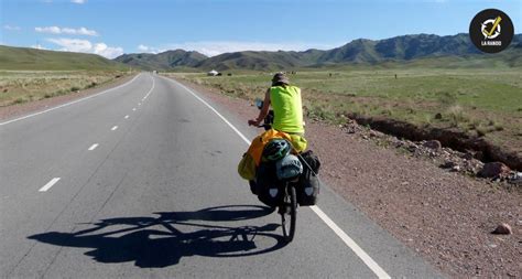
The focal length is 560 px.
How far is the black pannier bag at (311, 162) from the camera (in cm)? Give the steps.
Edges: (305, 151), (318, 173)
Actual size ≈ 31.2 cm
Apparent size = √((318 − 305)² + (173 − 151)²) = 26 px
Distance from the camera = focal length × actual size ÷ apparent size = 560 × 31.2 ÷ 26 = 672.0 cm
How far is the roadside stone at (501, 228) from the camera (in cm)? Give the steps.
Edges: (491, 231), (512, 232)
Actual size ≈ 27.0 cm
Apparent size = √((512 − 491)² + (232 − 231)²) = 21 px
Distance from the camera = focal length × actual size ÷ apparent size = 560 × 27.0 ÷ 21 = 720.0 cm
